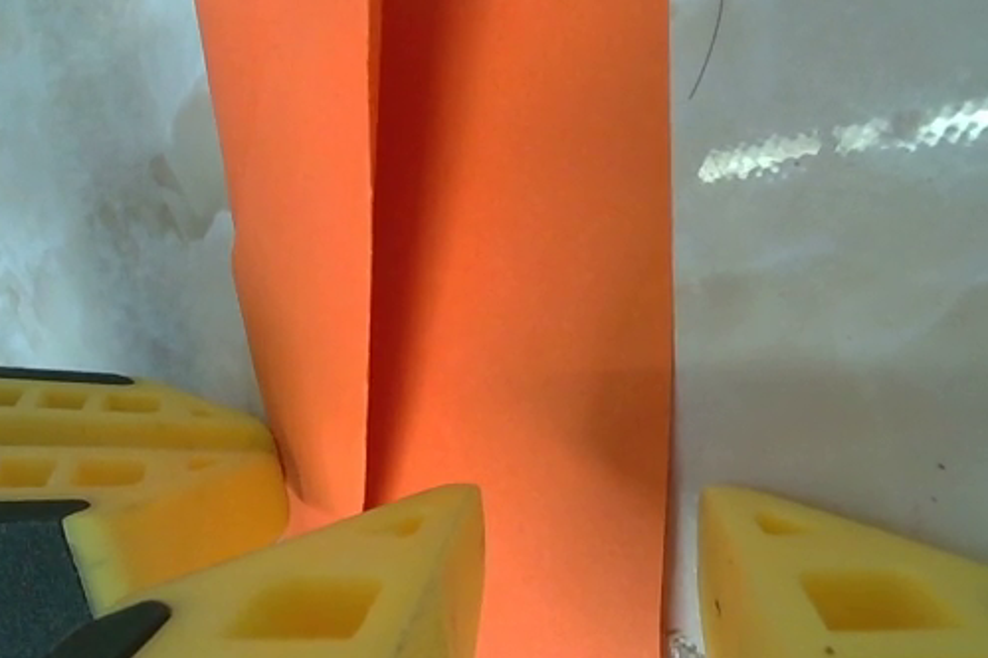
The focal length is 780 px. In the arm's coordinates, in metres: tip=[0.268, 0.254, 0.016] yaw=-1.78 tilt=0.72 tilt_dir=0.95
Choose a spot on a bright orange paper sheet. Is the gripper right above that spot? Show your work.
Bright orange paper sheet: pixel (450, 157)
Where the gripper would land: (632, 493)
Error right in the picture: about -0.029 m
Error up in the picture: about 0.041 m
Picture right, in the arm's axes = (cos(yaw), sin(yaw)) = (cos(-1.78), sin(-1.78)) = (-0.208, -0.978)
Picture up, in the arm's axes = (-sin(yaw), cos(yaw)) = (0.978, -0.208)
Move = error right * picture right + error up * picture up = -0.029 * (-0.208, -0.978) + 0.041 * (0.978, -0.208) = (0.046, 0.020) m
New position = tip + move = (0.268, 0.254) + (0.046, 0.020) = (0.314, 0.274) m
Distance to move = sqrt(0.046^2 + 0.020^2) = 0.050 m
Lined up (within 0.02 m)? 0.050 >= 0.02, so no
